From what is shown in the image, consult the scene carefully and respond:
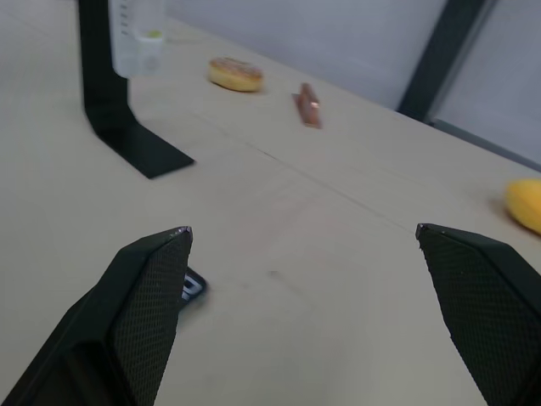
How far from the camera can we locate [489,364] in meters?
0.070

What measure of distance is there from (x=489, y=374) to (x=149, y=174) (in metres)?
0.282

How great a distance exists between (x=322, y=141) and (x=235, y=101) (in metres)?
0.148

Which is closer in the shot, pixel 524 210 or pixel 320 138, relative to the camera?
pixel 524 210

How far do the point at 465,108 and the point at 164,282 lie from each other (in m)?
0.904

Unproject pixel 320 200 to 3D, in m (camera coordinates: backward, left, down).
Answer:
(-0.341, -0.050, -0.002)

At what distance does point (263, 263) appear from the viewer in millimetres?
247

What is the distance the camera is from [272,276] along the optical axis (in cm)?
23.9

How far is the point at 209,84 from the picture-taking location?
1.772 ft

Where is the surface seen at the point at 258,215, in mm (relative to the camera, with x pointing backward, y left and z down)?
(-296, 11, 11)

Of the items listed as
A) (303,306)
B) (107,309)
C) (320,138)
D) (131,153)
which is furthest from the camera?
(320,138)

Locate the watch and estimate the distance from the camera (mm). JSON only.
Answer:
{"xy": [193, 284], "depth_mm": 200}

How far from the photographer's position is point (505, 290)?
0.065 metres

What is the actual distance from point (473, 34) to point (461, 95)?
13.5 centimetres

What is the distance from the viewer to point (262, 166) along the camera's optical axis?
367 millimetres

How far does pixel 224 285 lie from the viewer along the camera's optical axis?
0.729ft

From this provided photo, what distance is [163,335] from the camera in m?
0.078

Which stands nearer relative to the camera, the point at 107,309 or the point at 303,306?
the point at 107,309
